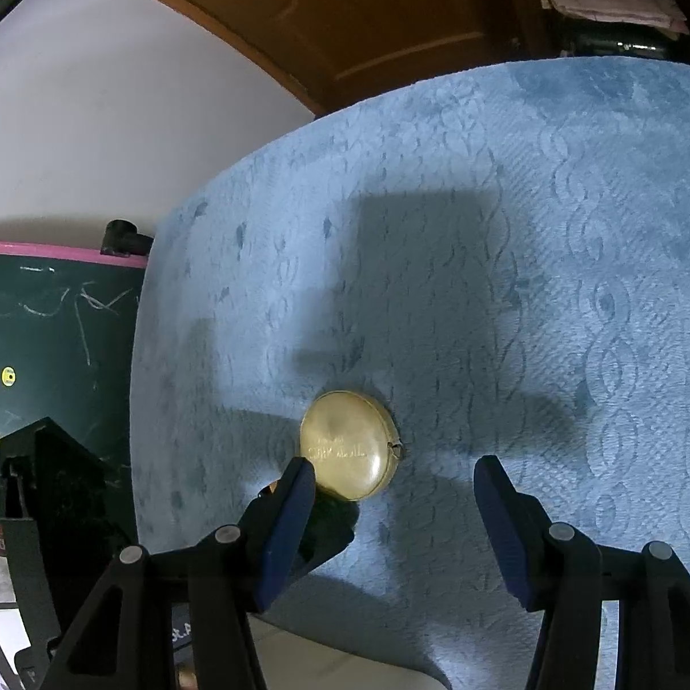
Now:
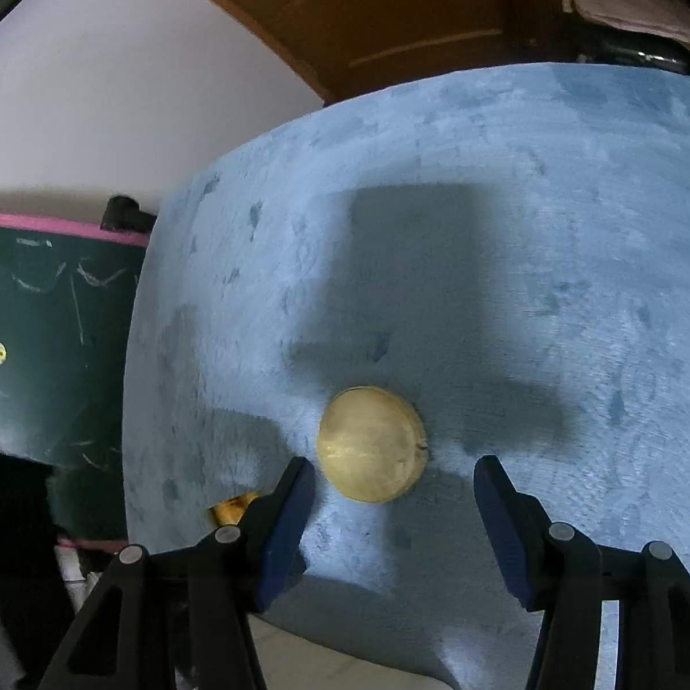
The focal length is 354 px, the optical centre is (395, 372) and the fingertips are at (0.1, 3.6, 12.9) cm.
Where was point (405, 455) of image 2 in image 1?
[379, 454]
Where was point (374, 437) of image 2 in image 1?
[350, 438]
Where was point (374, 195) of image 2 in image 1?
[346, 209]
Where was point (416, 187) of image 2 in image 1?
[383, 199]
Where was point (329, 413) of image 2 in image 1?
[309, 418]
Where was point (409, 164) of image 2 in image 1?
[376, 176]
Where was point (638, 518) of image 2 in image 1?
[613, 509]
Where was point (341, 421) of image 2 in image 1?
[320, 425]
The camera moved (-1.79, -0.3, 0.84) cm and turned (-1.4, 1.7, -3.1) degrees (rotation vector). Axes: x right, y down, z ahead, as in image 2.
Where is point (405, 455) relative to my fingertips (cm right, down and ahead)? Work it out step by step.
In image 1: (379, 454)
Lens distortion: small
With the camera's turn undone = (379, 454) rotated by (1.4, -1.7, 3.1) degrees = (364, 444)
Shift in x = 364 − 405 = -41 px
Pixels from centre = 364 − 395 = -31 px
Depth = (focal length × move right − pixels from centre × move ahead) / shift = (354 × (-1.79) − (-31) × 0.84) / (-41) = (-633.66 − (-26.04)) / (-41) = -607.62 / (-41) = 14.8 cm
Right of the camera = (x − centre x) × depth / focal length = (405 − 395) × 14.8 / 354 = 0.4 cm
Down from the camera = (y − centre y) × depth / focal length = (455 − 372) × 14.8 / 354 = 3.5 cm
Offset = (right, down, depth) − fingertips = (0.4, 3.5, 14.8) − (0.1, 3.6, 12.9) = (0.3, -0.1, 1.9) cm
Between the fingers? no
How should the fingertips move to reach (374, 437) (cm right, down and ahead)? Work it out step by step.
In image 1: (350, 438)
Lens distortion: small
With the camera's turn undone = (350, 438) rotated by (1.4, -1.7, 3.1) degrees = (336, 427)
Shift in x = 336 − 374 = -38 px
Pixels from centre = 336 − 395 = -59 px
Depth = (focal length × move right − pixels from centre × move ahead) / shift = (354 × (-1.79) − (-59) × 0.84) / (-38) = (-633.66 − (-49.56)) / (-38) = -584.1 / (-38) = 15.4 cm
Right of the camera = (x − centre x) × depth / focal length = (374 − 395) × 15.4 / 354 = -0.9 cm
Down from the camera = (y − centre y) × depth / focal length = (437 − 372) × 15.4 / 354 = 2.8 cm
Offset = (right, down, depth) − fingertips = (-0.9, 2.8, 15.4) − (0.1, 3.6, 12.9) = (-1.0, -0.8, 2.5) cm
Between the fingers? no
